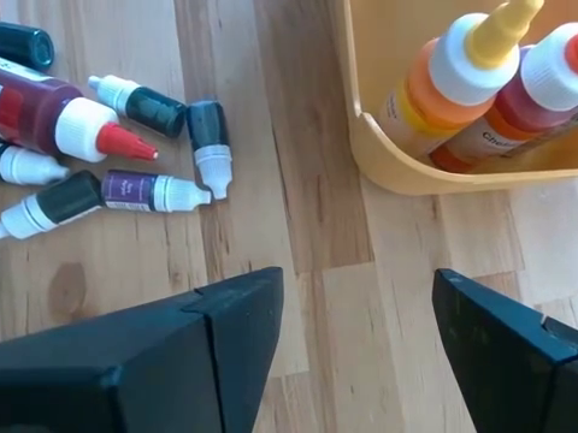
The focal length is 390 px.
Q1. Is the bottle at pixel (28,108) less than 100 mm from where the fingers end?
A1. no

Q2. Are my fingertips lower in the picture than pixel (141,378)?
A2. no

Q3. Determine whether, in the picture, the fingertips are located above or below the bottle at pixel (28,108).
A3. below

